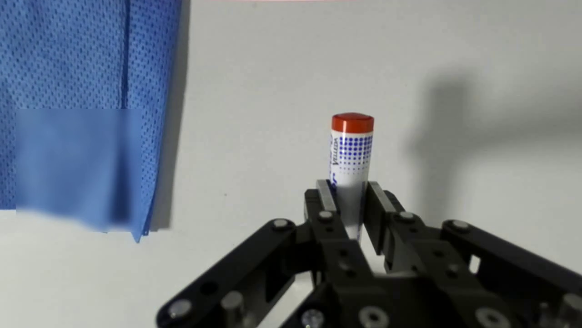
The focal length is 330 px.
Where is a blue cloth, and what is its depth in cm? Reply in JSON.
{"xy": [87, 48], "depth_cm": 19.5}
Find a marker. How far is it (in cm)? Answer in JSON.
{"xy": [352, 124], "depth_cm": 14.9}
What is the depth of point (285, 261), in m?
0.119
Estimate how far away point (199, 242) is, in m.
0.257
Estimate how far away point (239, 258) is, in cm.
10.3
